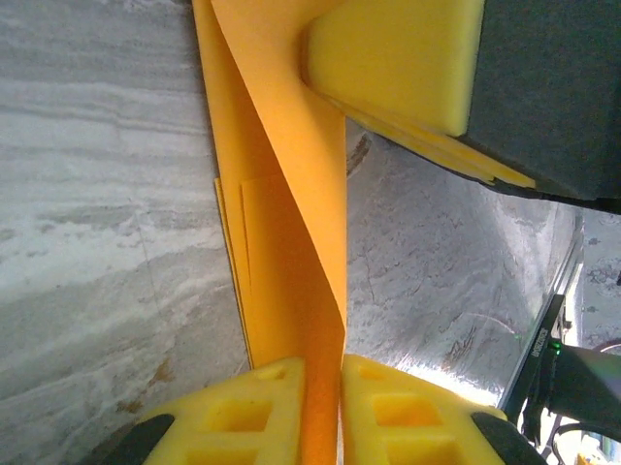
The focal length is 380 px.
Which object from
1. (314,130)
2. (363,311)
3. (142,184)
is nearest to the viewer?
(142,184)

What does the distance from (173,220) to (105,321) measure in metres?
0.022

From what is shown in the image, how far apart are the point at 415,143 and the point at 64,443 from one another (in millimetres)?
97

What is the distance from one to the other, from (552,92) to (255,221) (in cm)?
6.5

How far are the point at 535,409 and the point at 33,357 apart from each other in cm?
36.3

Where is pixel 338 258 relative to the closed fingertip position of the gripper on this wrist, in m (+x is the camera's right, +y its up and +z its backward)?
(0.005, 0.028, -0.016)

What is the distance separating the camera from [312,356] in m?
0.098

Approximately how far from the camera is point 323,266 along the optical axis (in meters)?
0.100

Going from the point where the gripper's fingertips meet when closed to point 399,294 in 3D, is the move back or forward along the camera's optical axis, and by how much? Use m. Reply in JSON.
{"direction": "forward", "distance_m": 0.052}

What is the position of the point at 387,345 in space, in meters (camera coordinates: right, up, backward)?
(0.027, -0.041, -0.140)

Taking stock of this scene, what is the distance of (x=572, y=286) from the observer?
0.495m

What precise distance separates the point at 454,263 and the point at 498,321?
0.093 m

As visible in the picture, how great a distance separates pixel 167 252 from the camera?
0.241 feet

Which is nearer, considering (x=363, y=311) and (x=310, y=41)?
(x=310, y=41)

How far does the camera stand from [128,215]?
0.068 m

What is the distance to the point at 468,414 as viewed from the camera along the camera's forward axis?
0.062 m

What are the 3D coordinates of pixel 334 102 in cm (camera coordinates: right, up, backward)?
(0.5, 3.2, -9.3)

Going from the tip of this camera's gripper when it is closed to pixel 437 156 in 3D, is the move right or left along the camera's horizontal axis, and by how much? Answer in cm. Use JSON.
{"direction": "right", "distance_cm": 3.2}

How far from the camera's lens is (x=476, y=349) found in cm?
21.9

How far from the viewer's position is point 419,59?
0.236 ft

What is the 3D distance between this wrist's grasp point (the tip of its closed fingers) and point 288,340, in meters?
0.012

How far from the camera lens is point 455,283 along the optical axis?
18.8 cm

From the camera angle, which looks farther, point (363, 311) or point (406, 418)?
point (363, 311)

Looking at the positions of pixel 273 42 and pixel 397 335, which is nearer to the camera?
pixel 273 42

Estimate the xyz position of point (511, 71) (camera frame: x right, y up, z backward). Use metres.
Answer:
(0.037, 0.030, -0.070)

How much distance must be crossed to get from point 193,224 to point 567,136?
77 millimetres

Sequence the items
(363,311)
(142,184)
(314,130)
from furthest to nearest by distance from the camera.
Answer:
(363,311) → (314,130) → (142,184)
